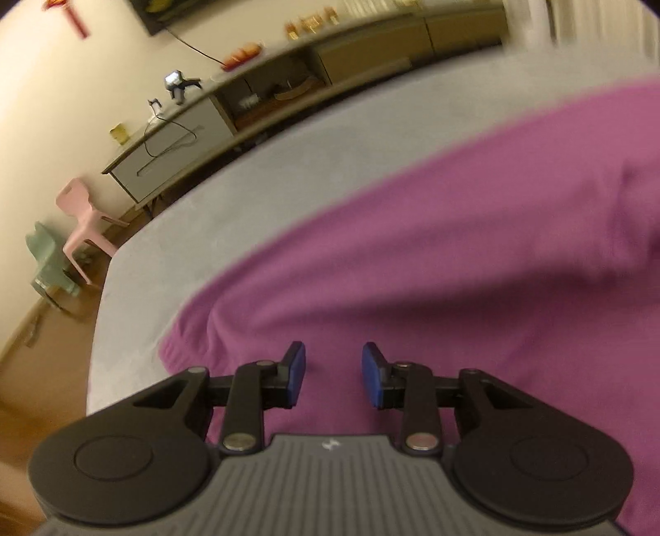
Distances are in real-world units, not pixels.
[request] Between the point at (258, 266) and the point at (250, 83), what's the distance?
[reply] 1470 mm
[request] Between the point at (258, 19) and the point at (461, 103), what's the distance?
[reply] 1542 mm
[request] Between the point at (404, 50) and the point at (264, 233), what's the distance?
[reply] 1391 mm
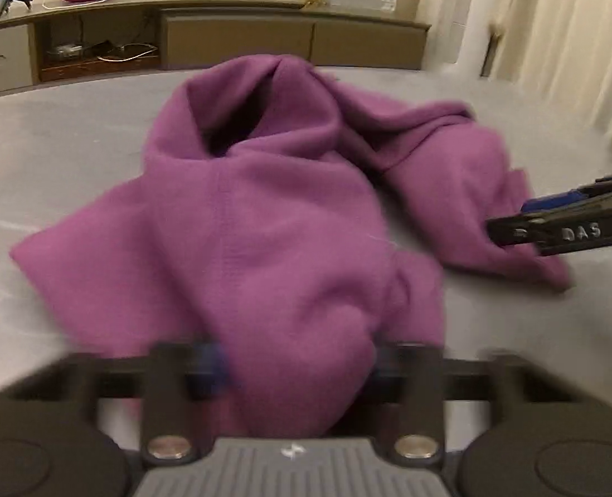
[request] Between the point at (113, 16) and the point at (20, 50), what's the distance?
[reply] 409 mm
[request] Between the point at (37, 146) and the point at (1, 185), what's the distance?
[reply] 67 mm
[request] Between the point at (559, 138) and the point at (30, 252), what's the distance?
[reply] 660 mm
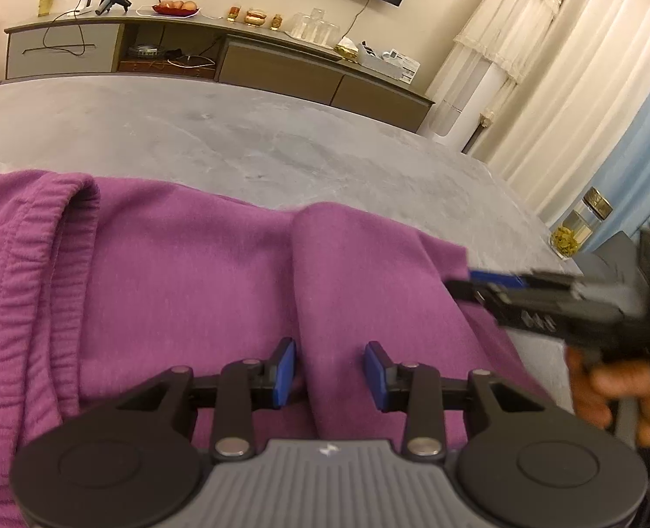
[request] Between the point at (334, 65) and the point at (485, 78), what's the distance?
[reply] 950 mm
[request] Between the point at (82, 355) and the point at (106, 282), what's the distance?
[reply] 42 mm
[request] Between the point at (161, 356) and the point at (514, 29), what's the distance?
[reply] 2183 mm
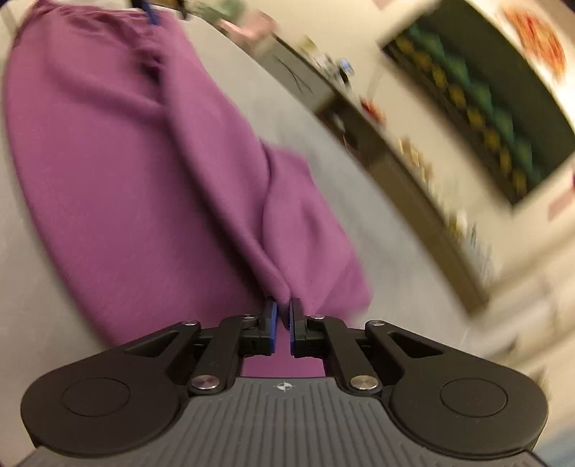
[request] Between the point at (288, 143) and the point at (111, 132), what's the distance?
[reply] 277 mm
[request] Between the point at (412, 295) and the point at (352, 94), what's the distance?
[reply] 1584 mm
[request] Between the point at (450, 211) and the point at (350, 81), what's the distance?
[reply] 1174 mm
